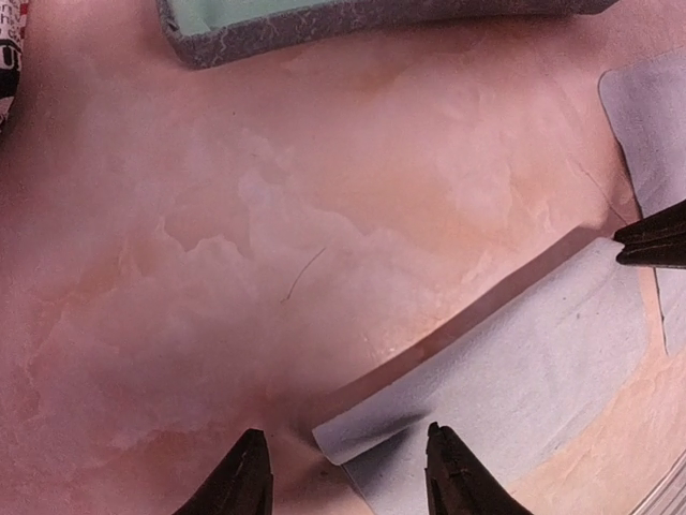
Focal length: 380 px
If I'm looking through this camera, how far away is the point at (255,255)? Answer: ~9.5 cm
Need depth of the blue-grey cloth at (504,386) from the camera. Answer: ~11.0 cm
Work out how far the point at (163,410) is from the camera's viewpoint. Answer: ~9.1 cm
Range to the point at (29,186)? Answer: ~8.0 cm
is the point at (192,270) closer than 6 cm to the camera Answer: No
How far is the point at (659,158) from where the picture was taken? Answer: ~12.7 cm
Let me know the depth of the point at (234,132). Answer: ~9.2 cm
